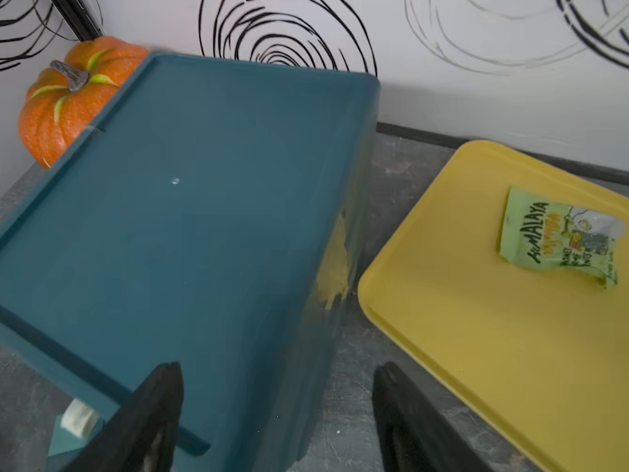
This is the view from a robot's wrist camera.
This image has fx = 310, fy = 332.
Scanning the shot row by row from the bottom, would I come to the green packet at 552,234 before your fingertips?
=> no
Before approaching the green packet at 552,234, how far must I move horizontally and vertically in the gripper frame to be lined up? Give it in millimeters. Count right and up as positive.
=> [289, -90]
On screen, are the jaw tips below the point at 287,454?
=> no
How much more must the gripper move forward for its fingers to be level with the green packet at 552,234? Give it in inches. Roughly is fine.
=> 9
